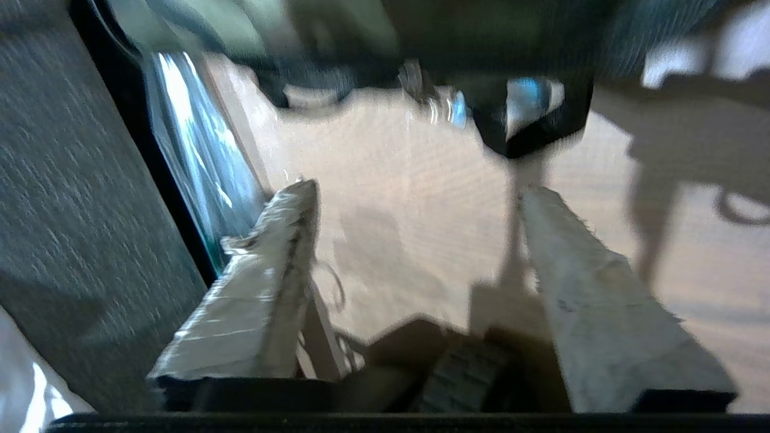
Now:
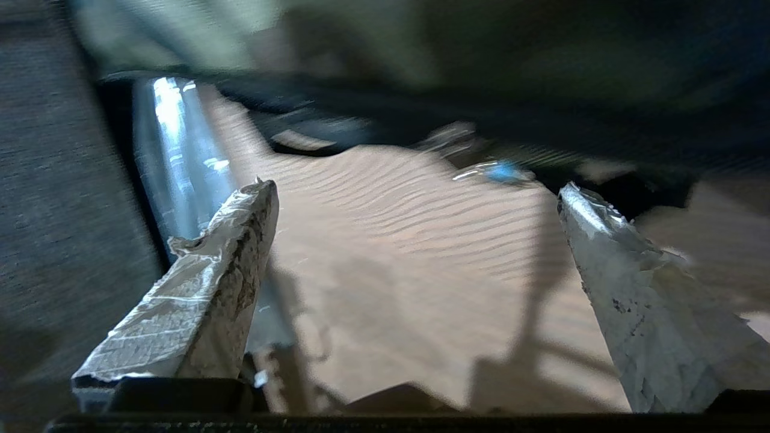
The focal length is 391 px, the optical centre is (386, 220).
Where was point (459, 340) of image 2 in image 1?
[457, 270]
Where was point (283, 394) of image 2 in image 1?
[304, 347]
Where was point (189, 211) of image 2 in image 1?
[207, 186]
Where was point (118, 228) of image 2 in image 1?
[144, 203]
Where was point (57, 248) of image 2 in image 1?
[93, 224]
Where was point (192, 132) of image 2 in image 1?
[199, 107]
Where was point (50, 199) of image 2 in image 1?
[81, 181]
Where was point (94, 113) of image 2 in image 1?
[109, 98]
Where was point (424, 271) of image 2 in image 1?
[421, 212]
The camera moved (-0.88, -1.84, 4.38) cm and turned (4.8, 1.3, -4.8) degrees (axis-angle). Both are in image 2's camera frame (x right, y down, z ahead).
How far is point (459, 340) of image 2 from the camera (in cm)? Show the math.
Same point in image 1: (457, 270)
Lens distortion: small
Without the rotation = (457, 270) rotated by (-4.8, -1.3, 4.8) degrees = (443, 309)
Disparity in y = 309 - 340 = -31 px
Pixels from centre = 309 - 220 = 89 px
Depth = (focal length * move down - pixels from centre * move ahead) / disparity = (391 * (-1.84) - 89 * 4.38) / (-31) = (-719.44 - 389.82) / (-31) = -1109.26 / (-31) = 35.8 cm
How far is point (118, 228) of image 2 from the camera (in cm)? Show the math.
Same point in image 1: (144, 203)
Lens distortion: small
Without the rotation = (144, 203) rotated by (-4.8, -1.3, 4.8) degrees = (133, 215)
Disparity in x = 133 - 118 = 15 px
Pixels from centre = 133 - 386 = -253 px
Depth = (focal length * move right - pixels from centre * move ahead) / disparity = (391 * (-0.88) - (-253) * 4.38) / 15 = (-344.08 - (-1108.14)) / 15 = 764.06 / 15 = 50.9 cm
